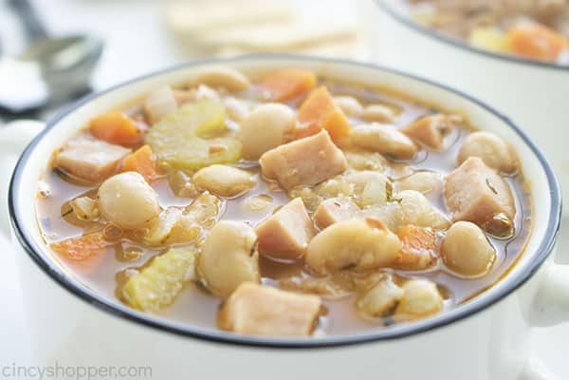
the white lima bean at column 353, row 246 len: 20 mm
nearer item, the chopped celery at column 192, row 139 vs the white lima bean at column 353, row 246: the white lima bean
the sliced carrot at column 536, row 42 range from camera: 392 mm
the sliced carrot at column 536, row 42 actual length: 20 mm
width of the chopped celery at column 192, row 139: 23 mm
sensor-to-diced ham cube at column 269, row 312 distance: 239 mm
